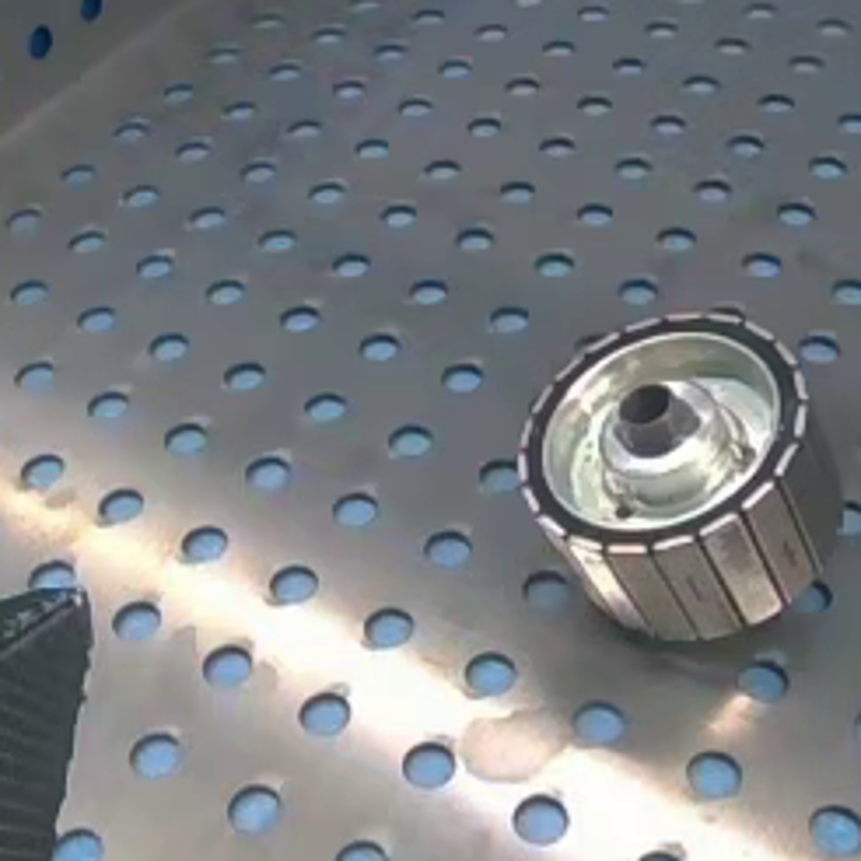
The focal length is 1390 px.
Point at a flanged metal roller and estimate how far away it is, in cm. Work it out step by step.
Pixel: (677, 474)
Edges: (627, 326), (729, 631)
Span in the image = sqrt((729 - 627)**2 + (631 - 326)**2) = 322 px
Physical span ~ 4.5 cm
Depth = focal length * physical span / span in the image = 1390 * 4.5 / 322 = 19.4 cm
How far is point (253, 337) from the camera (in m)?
0.251
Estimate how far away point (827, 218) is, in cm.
26.1
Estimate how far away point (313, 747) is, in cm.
19.0
